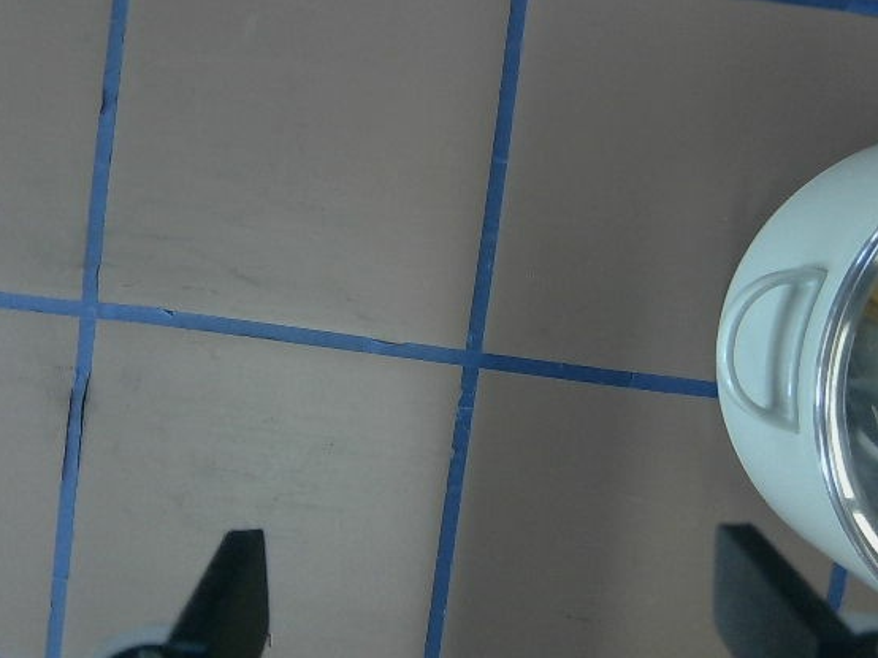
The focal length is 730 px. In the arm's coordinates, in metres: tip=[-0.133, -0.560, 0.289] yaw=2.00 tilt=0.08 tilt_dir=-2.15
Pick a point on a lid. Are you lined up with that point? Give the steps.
Lid: at (872, 413)
Spot straight below the gripper: (467, 354)
Error right in the picture ≈ 0.224 m
Error up in the picture ≈ -0.028 m
Picture right, in the arm's axes = (cos(yaw), sin(yaw)) = (cos(2.00), sin(2.00)) = (-0.416, 0.909)
Picture up, in the arm's axes = (-sin(yaw), cos(yaw)) = (-0.909, -0.416)
Move = error right × picture right + error up × picture up = 0.224 × (-0.416, 0.909) + (-0.028) × (-0.909, -0.416) = (-0.068, 0.215) m
Target = tip + move = (-0.133, -0.560) + (-0.068, 0.215) = (-0.201, -0.345) m
Distance to move = √((-0.068)² + 0.215²) = 0.225 m
Lined up (within 0.02 m)? 0.225 ≥ 0.02, so no
